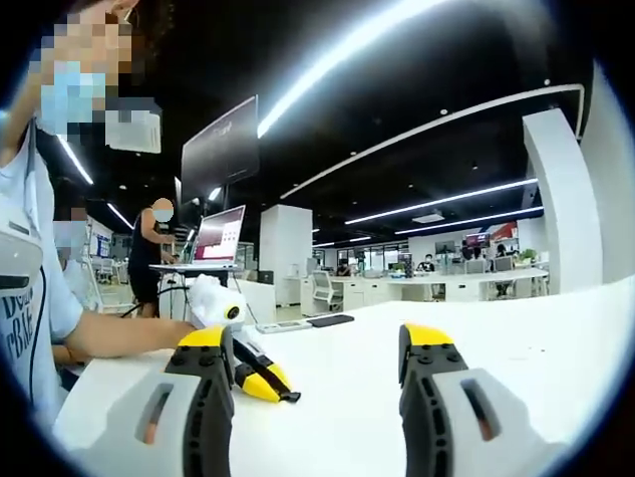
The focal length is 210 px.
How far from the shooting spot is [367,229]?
204.61 inches

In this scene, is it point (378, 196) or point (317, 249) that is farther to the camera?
point (317, 249)

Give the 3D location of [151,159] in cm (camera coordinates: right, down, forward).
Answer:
(-303.2, -144.4, 277.3)

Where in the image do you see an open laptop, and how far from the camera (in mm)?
(222, 239), 822 mm

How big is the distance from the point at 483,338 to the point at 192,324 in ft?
1.815

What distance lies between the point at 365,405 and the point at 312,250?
532.7cm

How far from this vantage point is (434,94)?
6.293 feet

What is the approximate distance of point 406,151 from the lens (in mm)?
3176

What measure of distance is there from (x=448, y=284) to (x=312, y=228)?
13.524 ft

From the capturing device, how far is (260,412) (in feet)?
0.578

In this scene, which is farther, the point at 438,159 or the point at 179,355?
the point at 438,159

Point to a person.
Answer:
(27,289)

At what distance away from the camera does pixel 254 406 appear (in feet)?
0.615

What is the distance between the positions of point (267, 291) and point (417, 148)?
320.0 centimetres

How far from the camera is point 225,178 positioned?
0.787 meters

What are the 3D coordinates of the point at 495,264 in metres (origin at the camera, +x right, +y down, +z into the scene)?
(3.996, 0.601, 3.471)

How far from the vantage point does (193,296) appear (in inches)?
9.89

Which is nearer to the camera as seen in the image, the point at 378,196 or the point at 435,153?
the point at 435,153

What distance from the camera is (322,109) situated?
243.6 centimetres

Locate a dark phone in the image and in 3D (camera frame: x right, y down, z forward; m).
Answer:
(330, 320), at (0.043, 0.274, 0.664)
